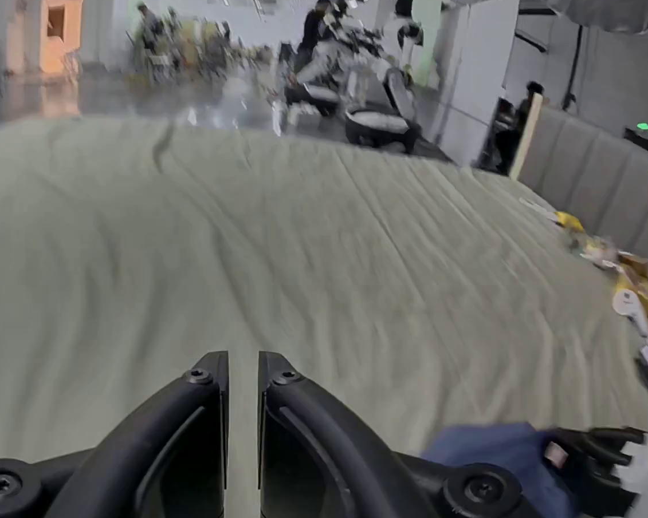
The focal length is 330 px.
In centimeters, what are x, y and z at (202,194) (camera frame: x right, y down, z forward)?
(-20.4, -10.9, 51.7)

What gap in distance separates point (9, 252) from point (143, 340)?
23.3 cm

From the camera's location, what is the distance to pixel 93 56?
435.4cm

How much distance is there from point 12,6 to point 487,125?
7.98 meters

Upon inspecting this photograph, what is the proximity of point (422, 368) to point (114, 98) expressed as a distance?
441.9 centimetres

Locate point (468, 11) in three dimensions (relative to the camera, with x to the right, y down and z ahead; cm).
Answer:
(175.7, -251.1, 266.9)

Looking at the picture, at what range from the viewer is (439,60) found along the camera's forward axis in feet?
11.22

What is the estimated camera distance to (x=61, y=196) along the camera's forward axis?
39.7cm

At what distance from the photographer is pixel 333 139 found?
118.70 inches

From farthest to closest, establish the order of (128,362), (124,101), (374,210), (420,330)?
(124,101), (374,210), (420,330), (128,362)

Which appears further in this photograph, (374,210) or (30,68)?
(30,68)

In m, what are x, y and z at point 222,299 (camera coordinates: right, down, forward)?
(-0.107, 0.045, 0.338)

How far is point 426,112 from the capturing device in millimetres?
3766

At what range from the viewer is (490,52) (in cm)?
240.7

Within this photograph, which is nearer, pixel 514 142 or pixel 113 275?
pixel 113 275

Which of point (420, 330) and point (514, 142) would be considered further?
point (514, 142)

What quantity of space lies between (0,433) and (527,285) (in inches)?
29.24

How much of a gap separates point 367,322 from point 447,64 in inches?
154.33

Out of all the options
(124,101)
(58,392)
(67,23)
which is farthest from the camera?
(67,23)

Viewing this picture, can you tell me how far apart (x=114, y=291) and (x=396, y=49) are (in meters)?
2.97

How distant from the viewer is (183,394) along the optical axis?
7.7 centimetres

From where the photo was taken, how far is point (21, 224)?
318 millimetres

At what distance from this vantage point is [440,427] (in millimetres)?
282
